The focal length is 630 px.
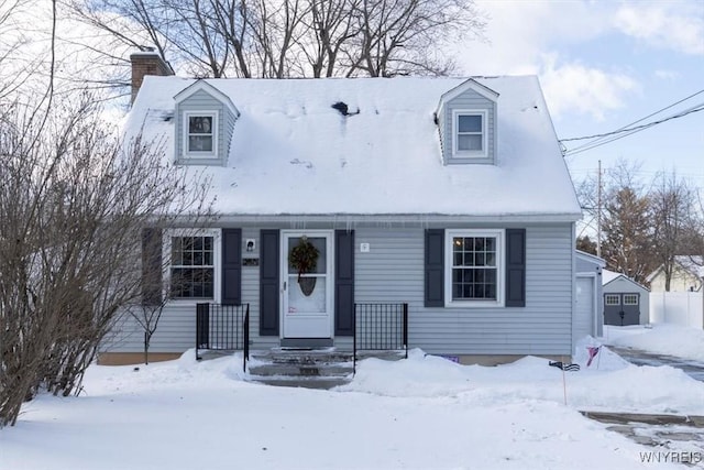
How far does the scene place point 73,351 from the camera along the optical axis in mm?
7055

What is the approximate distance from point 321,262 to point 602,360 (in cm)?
565

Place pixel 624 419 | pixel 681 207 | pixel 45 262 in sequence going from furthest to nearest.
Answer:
pixel 681 207
pixel 624 419
pixel 45 262

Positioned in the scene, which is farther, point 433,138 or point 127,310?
point 433,138

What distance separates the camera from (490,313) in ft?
37.2

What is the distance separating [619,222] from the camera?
41344 millimetres

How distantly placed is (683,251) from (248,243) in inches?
1395

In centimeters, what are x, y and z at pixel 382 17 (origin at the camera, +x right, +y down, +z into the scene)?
(114, -824, 2389)

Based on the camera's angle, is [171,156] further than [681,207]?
No

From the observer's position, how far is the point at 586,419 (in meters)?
7.17

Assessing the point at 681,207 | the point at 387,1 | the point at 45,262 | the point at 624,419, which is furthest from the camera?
the point at 681,207

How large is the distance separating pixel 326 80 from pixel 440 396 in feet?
27.8

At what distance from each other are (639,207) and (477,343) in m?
33.9

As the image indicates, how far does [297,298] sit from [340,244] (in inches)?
49.7

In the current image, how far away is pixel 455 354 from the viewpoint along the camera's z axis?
11.3m

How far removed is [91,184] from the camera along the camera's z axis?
666cm

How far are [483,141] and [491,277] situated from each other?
8.85ft

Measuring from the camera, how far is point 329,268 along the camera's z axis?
1152 cm

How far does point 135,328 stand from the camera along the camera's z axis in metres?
11.4

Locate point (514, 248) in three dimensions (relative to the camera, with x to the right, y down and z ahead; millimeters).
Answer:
(2900, 236, 11281)

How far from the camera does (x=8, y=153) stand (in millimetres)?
6078

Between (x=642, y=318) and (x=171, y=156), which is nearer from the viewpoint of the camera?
(x=171, y=156)

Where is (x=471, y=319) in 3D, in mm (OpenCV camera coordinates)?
(2148, 1524, 11359)
